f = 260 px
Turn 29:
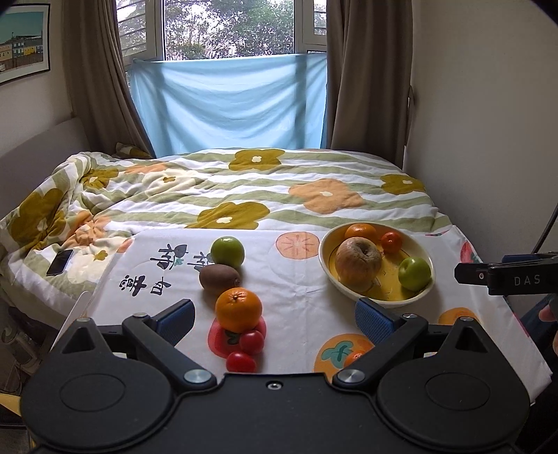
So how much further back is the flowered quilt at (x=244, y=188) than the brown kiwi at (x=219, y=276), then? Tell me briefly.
Just about 687mm.
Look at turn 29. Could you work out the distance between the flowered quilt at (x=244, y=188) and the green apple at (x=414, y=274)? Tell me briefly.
My estimate is 831mm.
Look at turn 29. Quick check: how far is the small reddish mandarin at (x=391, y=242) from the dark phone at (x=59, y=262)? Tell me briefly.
Close to 1011mm.
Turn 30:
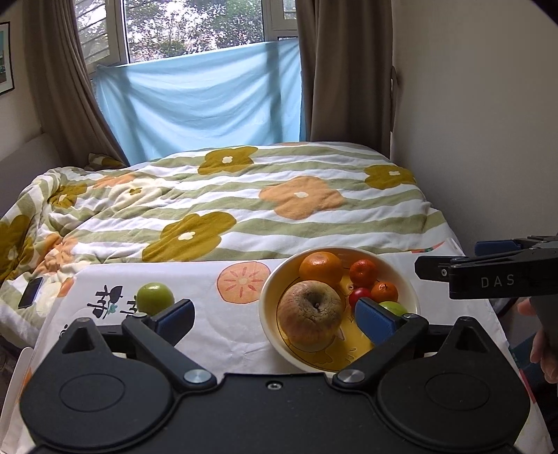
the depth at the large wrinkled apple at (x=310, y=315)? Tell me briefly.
255mm or so.
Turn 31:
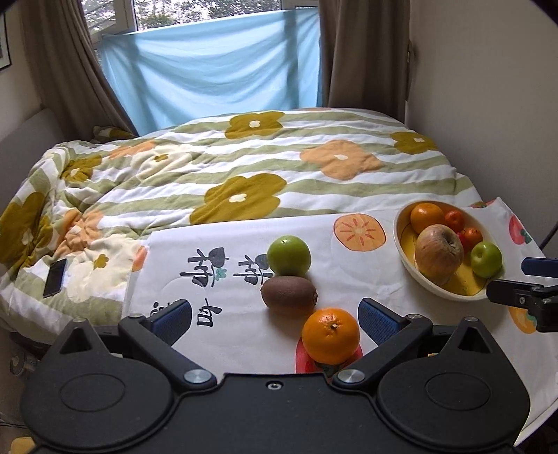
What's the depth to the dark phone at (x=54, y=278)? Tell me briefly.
Estimated at 581mm.
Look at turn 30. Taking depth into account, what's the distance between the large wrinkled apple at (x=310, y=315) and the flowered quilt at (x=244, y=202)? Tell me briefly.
The distance is about 684mm.
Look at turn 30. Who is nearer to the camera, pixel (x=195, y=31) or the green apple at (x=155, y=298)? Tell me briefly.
The nearer one is the green apple at (x=155, y=298).
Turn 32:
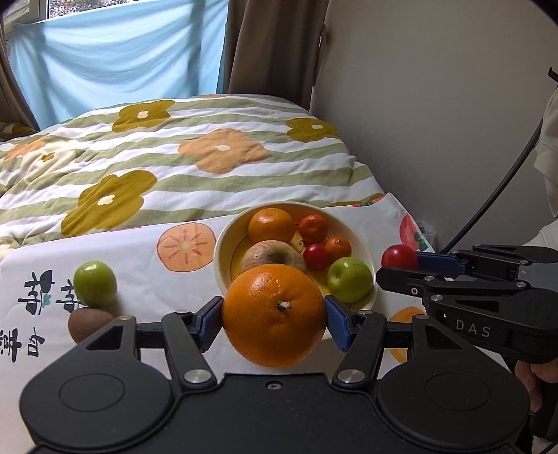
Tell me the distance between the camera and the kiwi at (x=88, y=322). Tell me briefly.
Maybe 210mm.
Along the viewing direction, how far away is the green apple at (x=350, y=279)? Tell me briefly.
Approximately 281mm.
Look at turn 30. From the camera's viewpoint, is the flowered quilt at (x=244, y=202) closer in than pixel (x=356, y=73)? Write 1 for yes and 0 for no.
1
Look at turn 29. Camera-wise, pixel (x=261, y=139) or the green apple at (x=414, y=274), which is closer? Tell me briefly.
The closer one is the green apple at (x=414, y=274).
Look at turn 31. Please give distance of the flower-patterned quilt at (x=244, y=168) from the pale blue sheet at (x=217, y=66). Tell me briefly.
About 887mm.
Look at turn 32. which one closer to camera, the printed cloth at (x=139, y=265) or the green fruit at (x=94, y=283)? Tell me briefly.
I'd say the green fruit.
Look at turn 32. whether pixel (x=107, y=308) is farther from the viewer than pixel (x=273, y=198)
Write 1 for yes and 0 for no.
0
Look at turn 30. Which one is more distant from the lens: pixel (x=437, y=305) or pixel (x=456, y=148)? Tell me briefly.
That's pixel (x=456, y=148).
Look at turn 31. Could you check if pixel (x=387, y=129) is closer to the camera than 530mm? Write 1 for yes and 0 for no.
0
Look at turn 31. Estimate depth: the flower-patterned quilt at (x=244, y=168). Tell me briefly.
Its depth is about 872mm.
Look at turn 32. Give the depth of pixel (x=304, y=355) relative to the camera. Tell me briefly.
It's 127mm away.
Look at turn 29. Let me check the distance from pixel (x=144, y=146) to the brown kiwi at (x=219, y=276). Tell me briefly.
Around 1632mm.
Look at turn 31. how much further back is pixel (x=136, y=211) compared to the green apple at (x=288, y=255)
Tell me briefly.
The gap is 463mm.
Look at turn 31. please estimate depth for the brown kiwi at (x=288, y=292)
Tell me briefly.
Approximately 291mm.
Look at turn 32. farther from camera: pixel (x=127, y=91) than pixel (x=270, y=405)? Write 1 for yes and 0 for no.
1
